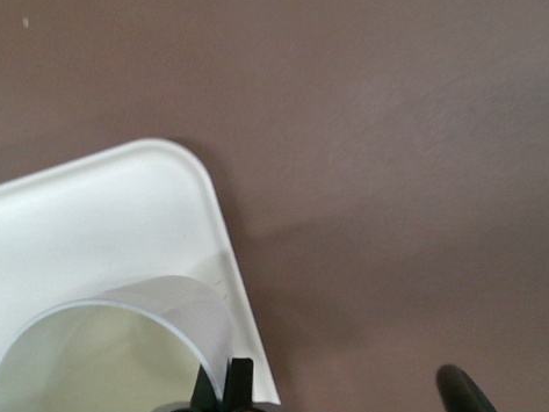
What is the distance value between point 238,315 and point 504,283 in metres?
0.148

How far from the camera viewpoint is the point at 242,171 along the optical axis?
0.246 metres

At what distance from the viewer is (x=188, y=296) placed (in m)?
0.201

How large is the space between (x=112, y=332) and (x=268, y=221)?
9.9 centimetres

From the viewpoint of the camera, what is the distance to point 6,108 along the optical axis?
0.242 meters

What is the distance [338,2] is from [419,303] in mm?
169

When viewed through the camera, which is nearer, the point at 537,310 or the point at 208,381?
the point at 208,381

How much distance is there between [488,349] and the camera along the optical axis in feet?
0.829

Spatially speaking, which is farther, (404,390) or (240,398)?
(404,390)

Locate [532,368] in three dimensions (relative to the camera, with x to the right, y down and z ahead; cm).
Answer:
(14.4, 9.1, 25.3)

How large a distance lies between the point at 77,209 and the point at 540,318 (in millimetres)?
263

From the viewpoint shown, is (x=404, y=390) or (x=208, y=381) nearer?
(x=208, y=381)

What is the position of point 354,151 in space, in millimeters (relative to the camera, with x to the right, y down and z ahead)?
(43, -29, 247)

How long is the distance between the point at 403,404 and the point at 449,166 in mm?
136

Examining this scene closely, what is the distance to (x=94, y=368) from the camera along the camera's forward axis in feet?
0.604

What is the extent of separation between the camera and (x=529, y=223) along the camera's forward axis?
250 millimetres

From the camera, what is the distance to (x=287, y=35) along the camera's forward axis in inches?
9.57

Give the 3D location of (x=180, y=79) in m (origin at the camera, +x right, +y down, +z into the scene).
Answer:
(-0.051, -0.068, 0.243)

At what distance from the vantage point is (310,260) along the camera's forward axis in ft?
0.817

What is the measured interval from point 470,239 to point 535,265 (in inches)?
1.53

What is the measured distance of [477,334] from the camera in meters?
0.252
